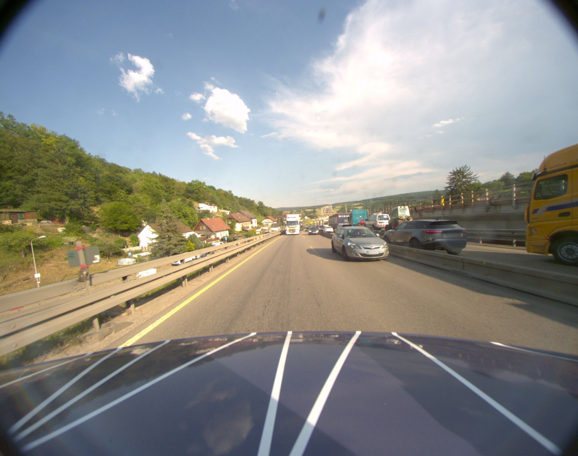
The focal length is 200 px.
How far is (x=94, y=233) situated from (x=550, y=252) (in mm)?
66716

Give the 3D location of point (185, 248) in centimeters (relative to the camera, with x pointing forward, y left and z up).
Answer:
(4294, 2217, -391)

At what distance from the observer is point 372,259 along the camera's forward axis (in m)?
9.36

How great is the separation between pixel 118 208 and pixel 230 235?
33.1 m

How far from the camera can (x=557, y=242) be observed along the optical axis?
6.75 meters

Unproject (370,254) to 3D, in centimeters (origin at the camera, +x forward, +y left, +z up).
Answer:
(907, -359, -109)

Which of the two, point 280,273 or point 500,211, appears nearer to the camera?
point 280,273

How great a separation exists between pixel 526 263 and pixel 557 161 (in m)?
3.57

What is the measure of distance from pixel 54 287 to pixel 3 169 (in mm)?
43251

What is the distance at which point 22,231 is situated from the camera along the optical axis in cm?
3729

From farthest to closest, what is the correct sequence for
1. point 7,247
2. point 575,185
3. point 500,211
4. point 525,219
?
point 7,247 → point 500,211 → point 525,219 → point 575,185

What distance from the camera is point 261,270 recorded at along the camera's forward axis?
8.16 m

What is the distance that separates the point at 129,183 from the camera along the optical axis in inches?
3107

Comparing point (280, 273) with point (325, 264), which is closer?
point (280, 273)

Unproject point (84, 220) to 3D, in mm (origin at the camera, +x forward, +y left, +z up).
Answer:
(50992, 51741, 2350)

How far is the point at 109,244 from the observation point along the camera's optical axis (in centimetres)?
3807

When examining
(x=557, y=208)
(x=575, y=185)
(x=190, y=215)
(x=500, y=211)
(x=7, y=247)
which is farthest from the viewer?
(x=190, y=215)

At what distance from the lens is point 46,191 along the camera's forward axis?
40423 millimetres

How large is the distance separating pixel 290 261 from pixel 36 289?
31475 millimetres

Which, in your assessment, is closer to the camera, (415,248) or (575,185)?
(575,185)

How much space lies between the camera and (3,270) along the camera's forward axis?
2803 centimetres

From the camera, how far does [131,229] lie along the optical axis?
181 feet

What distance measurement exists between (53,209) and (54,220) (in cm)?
665
